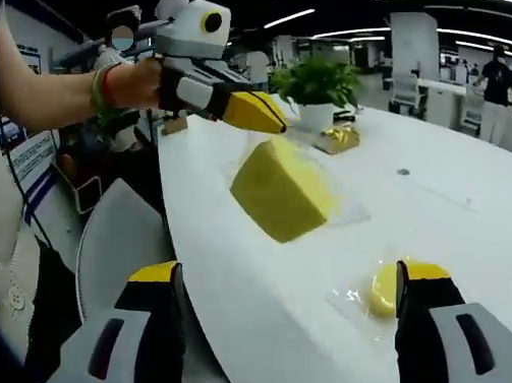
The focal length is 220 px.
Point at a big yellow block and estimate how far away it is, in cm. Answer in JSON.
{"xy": [279, 189], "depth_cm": 18.2}
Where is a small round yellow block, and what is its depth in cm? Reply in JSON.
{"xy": [383, 289], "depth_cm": 24.2}
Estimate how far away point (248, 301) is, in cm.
28.7
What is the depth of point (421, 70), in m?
4.113
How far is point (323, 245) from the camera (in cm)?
37.9
